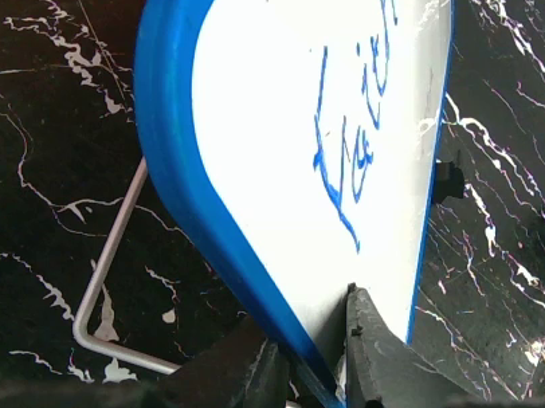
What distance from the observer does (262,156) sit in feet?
0.289

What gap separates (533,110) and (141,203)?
323 millimetres

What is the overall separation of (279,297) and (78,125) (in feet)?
0.556

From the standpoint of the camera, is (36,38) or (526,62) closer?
(36,38)

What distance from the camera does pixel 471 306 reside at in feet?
1.021

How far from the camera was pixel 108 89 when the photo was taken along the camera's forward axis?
246mm

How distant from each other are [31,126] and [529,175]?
329 millimetres

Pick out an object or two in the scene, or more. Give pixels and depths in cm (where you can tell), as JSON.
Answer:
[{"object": "whiteboard", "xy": [290, 94], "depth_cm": 9.9}, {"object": "wire stand", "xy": [91, 298]}]

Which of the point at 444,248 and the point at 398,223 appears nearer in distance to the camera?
the point at 398,223

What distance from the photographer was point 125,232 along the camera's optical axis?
22.9 centimetres

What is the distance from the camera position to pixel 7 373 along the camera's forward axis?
195 millimetres

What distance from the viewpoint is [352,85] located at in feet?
0.451

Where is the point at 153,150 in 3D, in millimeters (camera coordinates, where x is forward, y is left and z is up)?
(69, 15, 7)

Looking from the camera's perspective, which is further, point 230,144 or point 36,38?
point 36,38

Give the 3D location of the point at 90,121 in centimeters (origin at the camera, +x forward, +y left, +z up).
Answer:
(23.8, 7.9, 3.6)

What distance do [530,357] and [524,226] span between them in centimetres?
9.3

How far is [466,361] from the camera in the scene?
0.972ft

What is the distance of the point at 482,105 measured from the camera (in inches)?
14.75
